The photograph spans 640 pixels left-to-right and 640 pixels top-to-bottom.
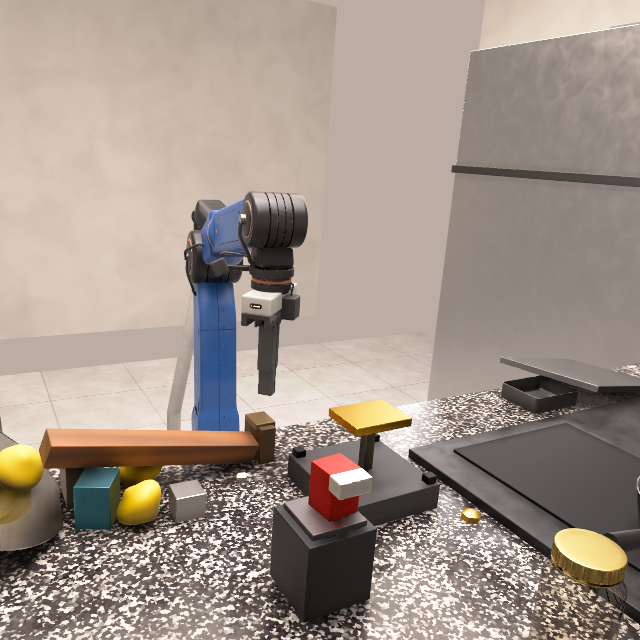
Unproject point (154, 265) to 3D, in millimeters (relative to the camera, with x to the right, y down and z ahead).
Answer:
(-1292, -426, 4684)

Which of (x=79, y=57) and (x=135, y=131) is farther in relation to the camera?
(x=135, y=131)

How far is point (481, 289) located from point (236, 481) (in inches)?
69.34

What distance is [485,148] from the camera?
7.706 feet

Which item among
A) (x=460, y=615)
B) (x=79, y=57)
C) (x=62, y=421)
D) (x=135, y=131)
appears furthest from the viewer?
(x=135, y=131)

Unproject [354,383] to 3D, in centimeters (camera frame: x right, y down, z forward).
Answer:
(22.5, 41.5, 391.7)

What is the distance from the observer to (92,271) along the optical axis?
14.648ft

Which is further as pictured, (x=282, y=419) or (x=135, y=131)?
(x=135, y=131)

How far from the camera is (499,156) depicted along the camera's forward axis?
2.291 meters

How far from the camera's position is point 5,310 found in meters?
4.239

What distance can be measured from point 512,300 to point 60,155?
332.5 cm

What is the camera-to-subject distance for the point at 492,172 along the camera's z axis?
232.0 cm

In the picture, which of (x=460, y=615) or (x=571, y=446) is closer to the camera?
(x=460, y=615)

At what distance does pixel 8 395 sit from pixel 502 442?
3121 millimetres

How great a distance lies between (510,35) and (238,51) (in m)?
2.227

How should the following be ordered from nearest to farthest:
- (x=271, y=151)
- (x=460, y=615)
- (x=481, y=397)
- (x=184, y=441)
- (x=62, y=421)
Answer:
(x=460, y=615) < (x=184, y=441) < (x=481, y=397) < (x=62, y=421) < (x=271, y=151)

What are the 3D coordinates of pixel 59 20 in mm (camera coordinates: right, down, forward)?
(-1715, -1972, 3950)

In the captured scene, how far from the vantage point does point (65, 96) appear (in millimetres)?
4081

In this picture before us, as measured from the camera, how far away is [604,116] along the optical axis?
6.253ft

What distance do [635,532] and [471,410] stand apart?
564mm

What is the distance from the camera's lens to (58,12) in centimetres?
393.6

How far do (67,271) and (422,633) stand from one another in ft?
14.061

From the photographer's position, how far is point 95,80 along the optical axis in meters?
4.147
